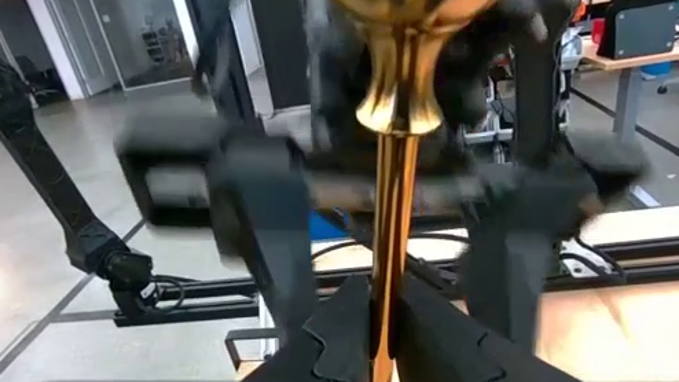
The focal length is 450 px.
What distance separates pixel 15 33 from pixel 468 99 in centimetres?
613.2

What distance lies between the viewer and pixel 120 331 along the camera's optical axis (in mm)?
1946

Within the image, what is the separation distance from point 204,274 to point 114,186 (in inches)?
67.20

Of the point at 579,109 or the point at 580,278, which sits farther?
the point at 579,109

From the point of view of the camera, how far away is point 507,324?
0.136 m

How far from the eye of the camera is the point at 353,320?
77 mm

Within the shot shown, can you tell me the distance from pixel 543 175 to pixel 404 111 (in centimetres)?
9.9

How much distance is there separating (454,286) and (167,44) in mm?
5373

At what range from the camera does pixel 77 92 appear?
5182 millimetres

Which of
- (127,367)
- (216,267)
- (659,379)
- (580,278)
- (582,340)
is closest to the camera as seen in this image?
(659,379)

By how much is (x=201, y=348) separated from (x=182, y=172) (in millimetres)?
1825

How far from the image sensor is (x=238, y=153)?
0.464ft

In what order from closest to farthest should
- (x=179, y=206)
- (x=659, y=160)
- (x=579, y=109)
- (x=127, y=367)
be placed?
(x=179, y=206), (x=127, y=367), (x=659, y=160), (x=579, y=109)

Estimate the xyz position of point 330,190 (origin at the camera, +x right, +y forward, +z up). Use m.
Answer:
(-0.003, 0.161, 0.000)

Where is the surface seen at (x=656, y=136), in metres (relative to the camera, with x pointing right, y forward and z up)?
(2.089, 2.956, 0.355)

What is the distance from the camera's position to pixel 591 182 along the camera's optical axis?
0.158 metres

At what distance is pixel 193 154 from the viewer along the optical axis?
145 mm

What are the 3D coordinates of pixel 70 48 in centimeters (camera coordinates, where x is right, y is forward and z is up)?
(-304.4, 505.1, 160.5)

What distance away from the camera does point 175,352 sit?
177.4 cm

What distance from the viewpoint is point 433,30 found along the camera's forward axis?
0.070m

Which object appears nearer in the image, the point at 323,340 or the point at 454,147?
the point at 323,340

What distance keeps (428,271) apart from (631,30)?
5.939ft

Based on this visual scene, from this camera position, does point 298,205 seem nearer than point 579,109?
Yes
